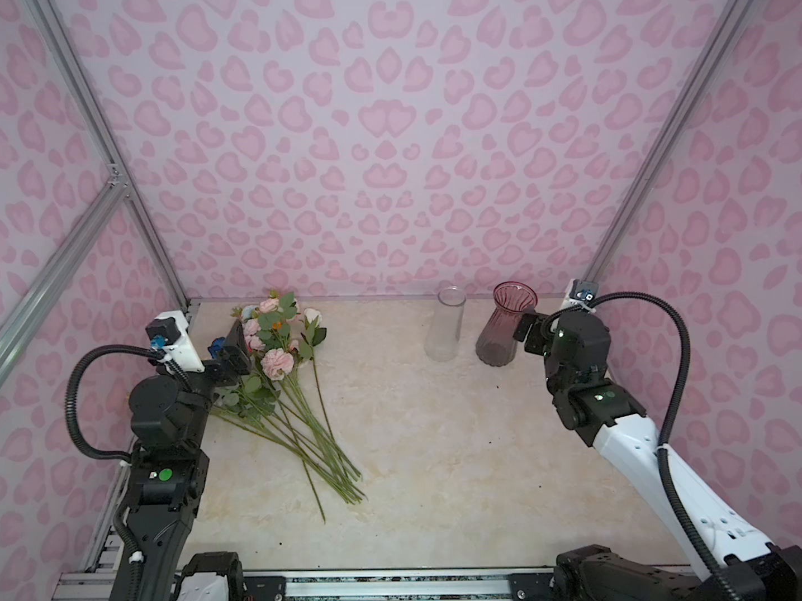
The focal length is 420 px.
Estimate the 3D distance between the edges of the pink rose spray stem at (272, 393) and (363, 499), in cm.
32.6
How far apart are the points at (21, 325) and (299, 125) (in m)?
0.64
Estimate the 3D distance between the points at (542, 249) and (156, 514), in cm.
107.8
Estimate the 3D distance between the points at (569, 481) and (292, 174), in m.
0.92
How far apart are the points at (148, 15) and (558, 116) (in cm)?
81.9
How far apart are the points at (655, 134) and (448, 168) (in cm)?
44.5
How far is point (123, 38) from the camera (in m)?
0.77
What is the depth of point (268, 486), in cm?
88.7
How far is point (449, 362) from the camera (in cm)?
108.2
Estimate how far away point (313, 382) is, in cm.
104.5
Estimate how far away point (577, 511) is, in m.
0.85
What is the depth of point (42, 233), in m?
0.74
